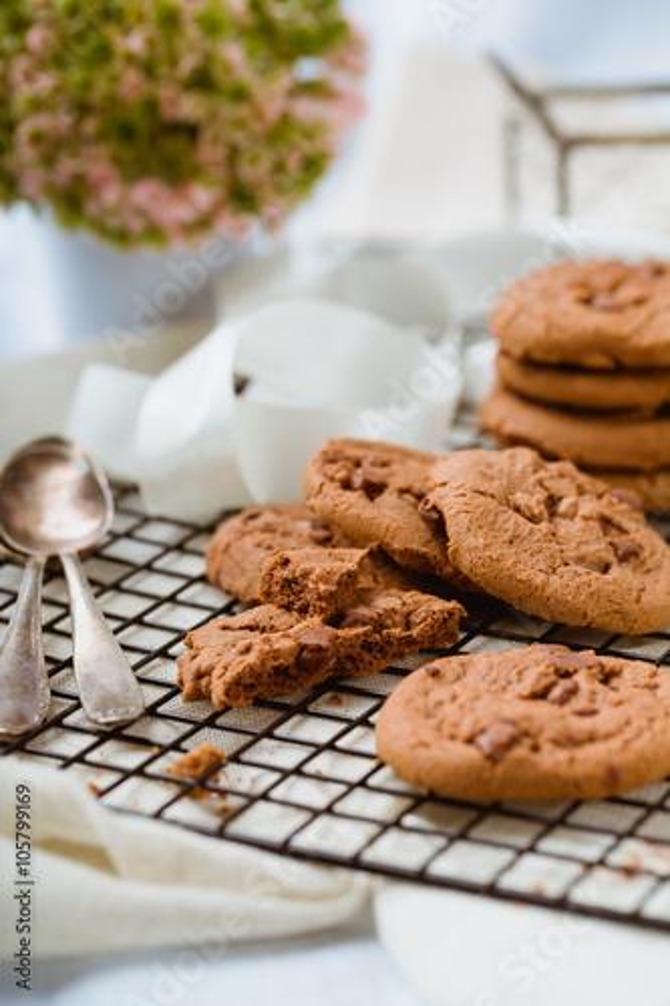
Whats the length of the chocolate chip cookie located at (308, 646)
76 mm
Determine the distance from the spoon handle located at (99, 656) to the chocolate chip cookie located at (308, 646).
58 mm
Along the viewing direction, how far away is the chocolate chip cookie located at (308, 646)?
480 mm
Need to know the nearer one: the white vase or the spoon handle located at (99, 656).
The spoon handle
